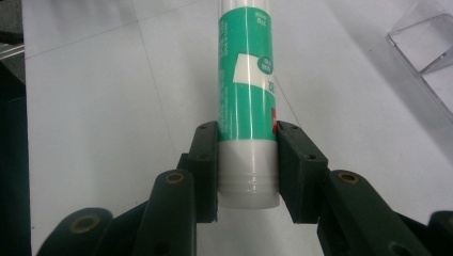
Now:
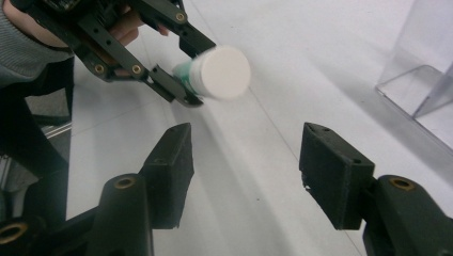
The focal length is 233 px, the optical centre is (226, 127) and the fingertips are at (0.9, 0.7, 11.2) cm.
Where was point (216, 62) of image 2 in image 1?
out of view
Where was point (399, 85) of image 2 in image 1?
[414, 36]
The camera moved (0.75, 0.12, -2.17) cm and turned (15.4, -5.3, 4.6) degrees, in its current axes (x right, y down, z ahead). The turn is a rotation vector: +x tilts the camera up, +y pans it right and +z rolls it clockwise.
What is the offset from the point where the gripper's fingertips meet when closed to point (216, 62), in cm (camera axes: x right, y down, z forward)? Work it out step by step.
Match in image 1: out of view, so can't triangulate
Depth by eye ≈ 11.2 cm
Right of the camera = (x - centre x) × depth / focal length = (216 - 226) × 11.2 / 233 = -0.5 cm
Down from the camera = (y - centre y) × depth / focal length = (62 - 127) × 11.2 / 233 = -3.1 cm
Offset = (right, down, depth) - fingertips = (-0.5, -3.1, 11.2) - (0.9, 0.7, 11.2) = (-1.4, -3.8, 0.0) cm
Between the fingers? no
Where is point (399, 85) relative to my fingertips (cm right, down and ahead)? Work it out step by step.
Match in image 1: (414, 36)
Lens distortion: small
With the camera's turn undone = (414, 36) rotated by (-15.4, 5.3, -4.6) degrees = (430, 83)
Parallax in x = 430 - 399 = 31 px
Pixels from centre = 430 - 226 = 204 px
Depth = (focal length × move right - pixels from centre × move ahead) / parallax = (233 × 0.75 - 204 × (-2.17)) / 31 = (174.75 - (-442.68)) / 31 = 617.43 / 31 = 19.9 cm
Right of the camera = (x - centre x) × depth / focal length = (399 - 226) × 19.9 / 233 = 14.8 cm
Down from the camera = (y - centre y) × depth / focal length = (85 - 127) × 19.9 / 233 = -3.6 cm
Offset = (right, down, depth) - fingertips = (14.8, -3.6, 19.9) - (0.9, 0.7, 11.2) = (13.9, -4.3, 8.7) cm
Between the fingers? no
